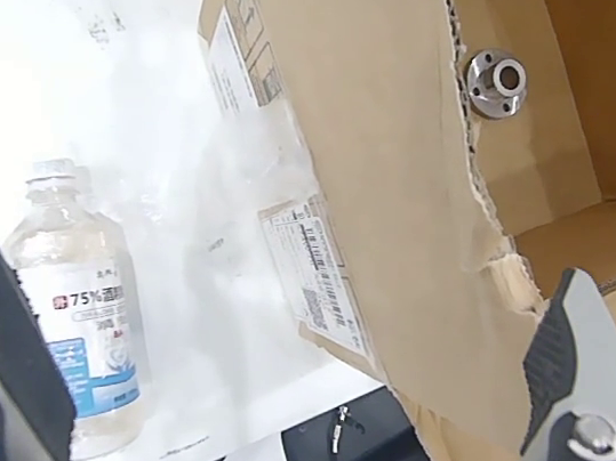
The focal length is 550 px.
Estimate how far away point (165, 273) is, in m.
0.385
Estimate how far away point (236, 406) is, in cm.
40.0
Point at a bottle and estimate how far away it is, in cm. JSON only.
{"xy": [70, 253], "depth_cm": 32.2}
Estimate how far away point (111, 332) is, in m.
0.327
